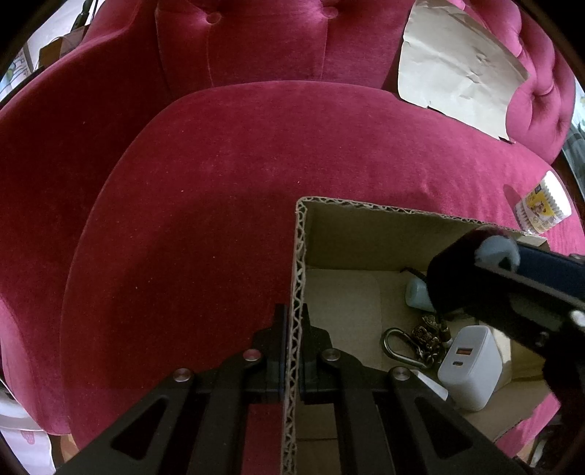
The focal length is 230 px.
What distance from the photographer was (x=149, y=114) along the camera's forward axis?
0.25m

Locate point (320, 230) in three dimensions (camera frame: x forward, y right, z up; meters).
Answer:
(0.104, 0.015, 0.010)

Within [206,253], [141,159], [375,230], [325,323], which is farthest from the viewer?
[141,159]

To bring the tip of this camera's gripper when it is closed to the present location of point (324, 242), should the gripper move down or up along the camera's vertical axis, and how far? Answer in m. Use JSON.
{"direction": "up", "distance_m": 0.040}

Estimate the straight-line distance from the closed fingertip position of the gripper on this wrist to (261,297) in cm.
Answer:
1.9

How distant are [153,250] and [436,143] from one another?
327mm

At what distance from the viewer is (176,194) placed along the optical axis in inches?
6.84

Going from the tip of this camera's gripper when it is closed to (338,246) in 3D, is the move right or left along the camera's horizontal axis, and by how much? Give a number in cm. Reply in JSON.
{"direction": "right", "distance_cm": 2.6}

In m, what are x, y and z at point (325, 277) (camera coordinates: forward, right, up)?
(0.140, 0.023, -0.016)

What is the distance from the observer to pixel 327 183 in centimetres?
17.7

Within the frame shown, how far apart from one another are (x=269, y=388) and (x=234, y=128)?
239mm

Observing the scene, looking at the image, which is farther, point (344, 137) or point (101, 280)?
point (344, 137)

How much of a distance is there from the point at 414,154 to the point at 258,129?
17.0cm

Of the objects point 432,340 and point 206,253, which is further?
point 206,253

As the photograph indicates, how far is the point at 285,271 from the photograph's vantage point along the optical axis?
14.4 cm

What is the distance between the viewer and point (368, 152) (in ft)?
0.65

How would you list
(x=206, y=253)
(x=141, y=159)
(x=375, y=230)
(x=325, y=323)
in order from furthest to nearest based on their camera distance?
1. (x=141, y=159)
2. (x=206, y=253)
3. (x=325, y=323)
4. (x=375, y=230)

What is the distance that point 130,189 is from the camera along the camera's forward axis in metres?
0.18

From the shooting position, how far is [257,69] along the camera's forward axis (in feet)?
0.90

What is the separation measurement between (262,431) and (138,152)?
0.980 feet

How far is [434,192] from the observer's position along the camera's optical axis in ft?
0.59

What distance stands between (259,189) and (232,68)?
10.90 inches

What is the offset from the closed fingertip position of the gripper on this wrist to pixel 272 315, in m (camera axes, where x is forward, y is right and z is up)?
(0.001, -0.009, -0.003)

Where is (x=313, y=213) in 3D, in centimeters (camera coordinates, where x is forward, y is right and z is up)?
(9.3, 1.1, 1.6)

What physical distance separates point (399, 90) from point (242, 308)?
0.36 metres

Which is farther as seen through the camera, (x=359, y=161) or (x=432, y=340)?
(x=359, y=161)

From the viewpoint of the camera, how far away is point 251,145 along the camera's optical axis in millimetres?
200
